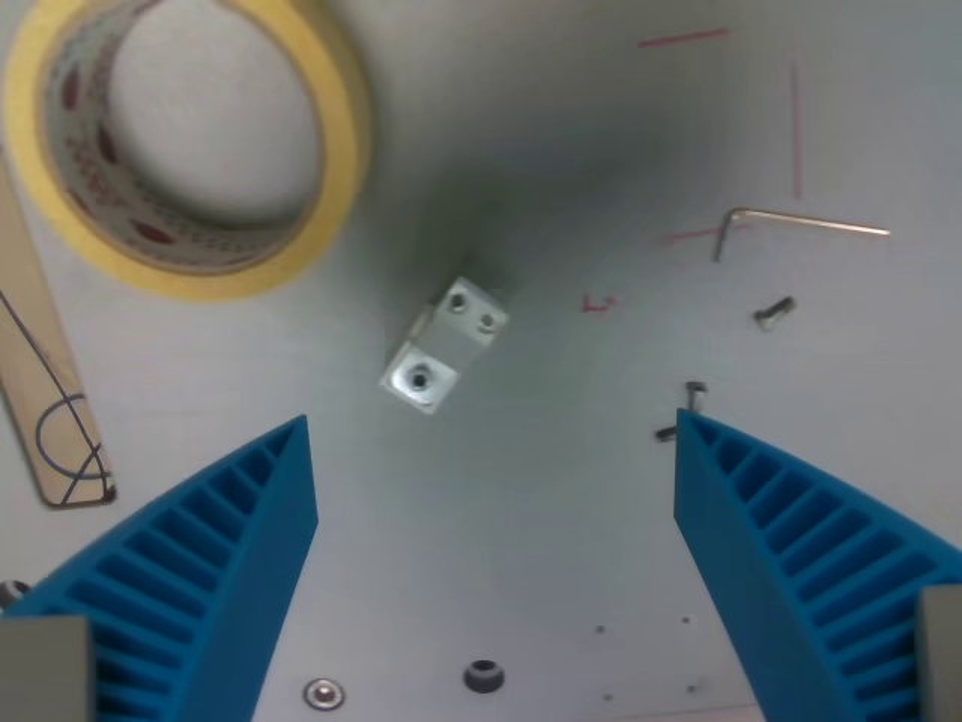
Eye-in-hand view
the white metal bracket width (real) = 24 mm
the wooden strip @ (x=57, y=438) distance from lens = 352 mm
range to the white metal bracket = 306 mm
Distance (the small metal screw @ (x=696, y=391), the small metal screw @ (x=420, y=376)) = 107 mm
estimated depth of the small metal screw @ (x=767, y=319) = 330 mm
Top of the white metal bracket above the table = 31 mm
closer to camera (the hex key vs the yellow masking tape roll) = the yellow masking tape roll
